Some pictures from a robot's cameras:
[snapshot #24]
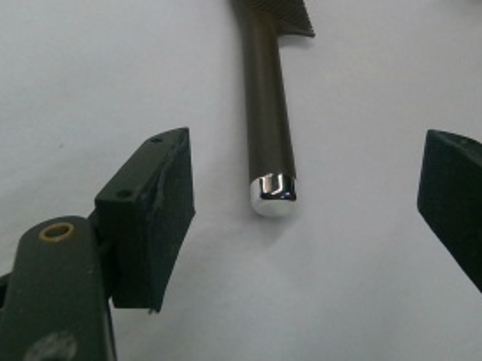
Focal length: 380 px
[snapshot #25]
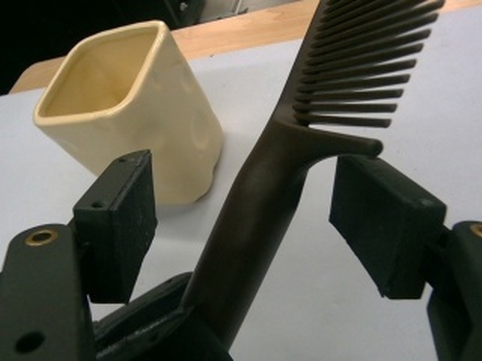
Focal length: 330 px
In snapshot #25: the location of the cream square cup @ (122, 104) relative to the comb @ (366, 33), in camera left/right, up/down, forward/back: 9.2 cm left, 0.1 cm down and 8.3 cm forward
